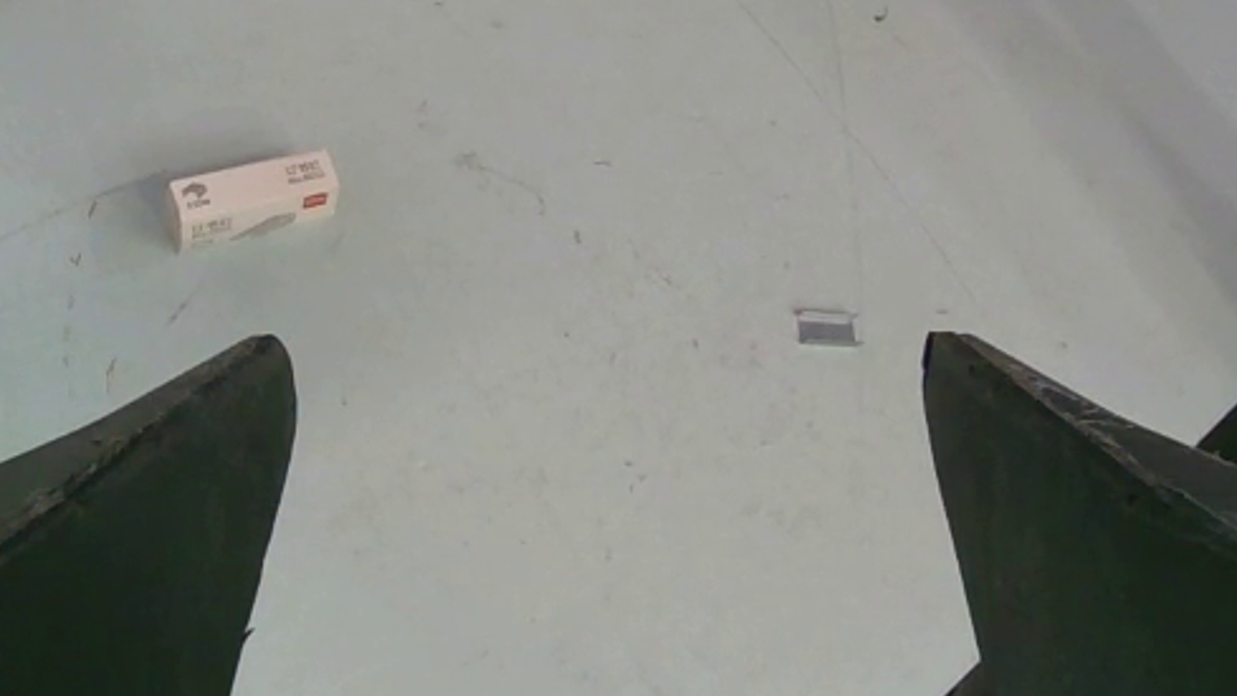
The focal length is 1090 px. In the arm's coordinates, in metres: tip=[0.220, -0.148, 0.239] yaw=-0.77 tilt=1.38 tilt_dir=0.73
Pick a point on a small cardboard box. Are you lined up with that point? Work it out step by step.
Small cardboard box: at (228, 206)
Spot straight below the gripper: (374, 610)
Gap right in the image ~ -0.064 m
Gap up in the image ~ 0.120 m
Image right, in the arm's axes = (cos(yaw), sin(yaw)) = (cos(-0.77), sin(-0.77)) = (0.718, -0.696)
Image up, in the arm's axes = (-sin(yaw), cos(yaw)) = (0.696, 0.718)
Move = gap right * image right + gap up * image up = -0.064 * (0.718, -0.696) + 0.120 * (0.696, 0.718) = (0.038, 0.131) m
Target = tip + move = (0.220, -0.148) + (0.038, 0.131) = (0.258, -0.017) m
Length of the move = sqrt(0.038**2 + 0.131**2) = 0.136 m
Lined up (within 0.02 m)? 0.136 >= 0.02, so no
